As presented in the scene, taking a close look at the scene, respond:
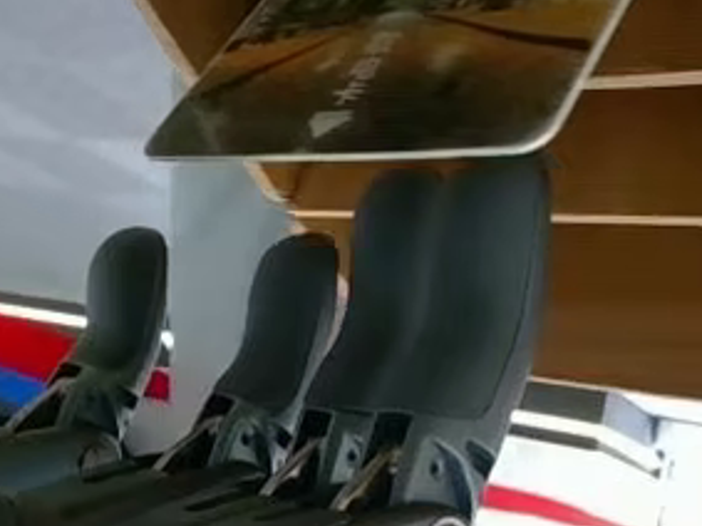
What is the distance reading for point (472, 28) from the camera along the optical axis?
123mm

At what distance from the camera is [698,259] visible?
7.52 inches

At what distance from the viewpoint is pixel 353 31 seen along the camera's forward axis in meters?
0.135

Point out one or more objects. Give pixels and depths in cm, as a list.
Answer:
- card (420, 31): 12.7 cm

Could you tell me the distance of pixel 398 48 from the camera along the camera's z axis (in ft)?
0.416

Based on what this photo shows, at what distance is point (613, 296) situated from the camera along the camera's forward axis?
0.197m

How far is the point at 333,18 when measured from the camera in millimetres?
140
